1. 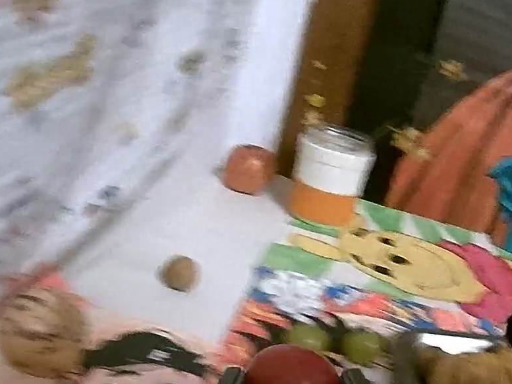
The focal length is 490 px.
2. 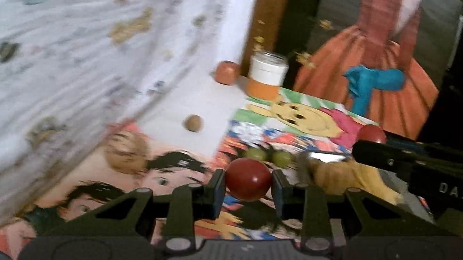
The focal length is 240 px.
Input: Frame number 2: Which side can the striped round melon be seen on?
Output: Left.
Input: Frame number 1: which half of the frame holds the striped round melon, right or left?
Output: Left.
